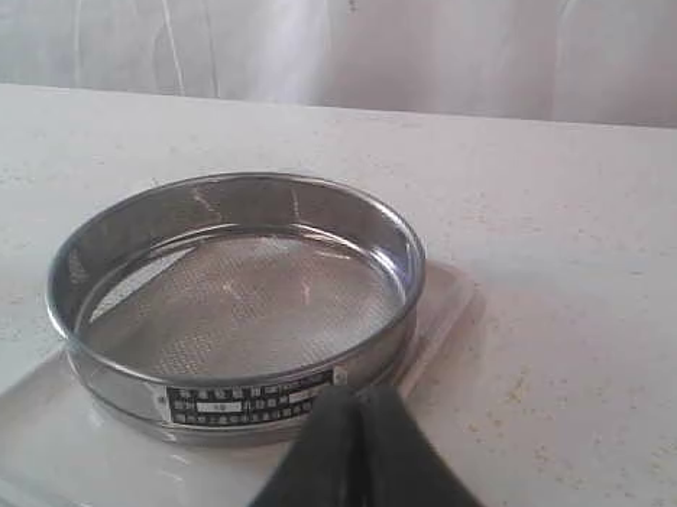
Please determine how far apart pixel (521, 439) and pixel (198, 486) are. (in millimeters)
=> About 156 millimeters.
Is it pixel (198, 486) or pixel (433, 159) that's closer to the camera?
=> Pixel (198, 486).
how far between pixel (475, 78) and pixel (201, 124)
(in millimeters)
=> About 294 millimeters.
What's the distance to pixel (139, 135) from the camera position (millimeters)?
=> About 722 millimeters.
What depth does the camera see pixel (521, 439) at (millimeters)?
=> About 348 millimeters.
please estimate depth for pixel (201, 124)
(in millimeters)
=> About 741 millimeters.
Along the viewing direction, how far away is pixel (207, 214) (millimeters)?
=> About 490 millimeters.
How far from the camera would you say pixel (475, 78) is (millimeters)?
=> About 763 millimeters.
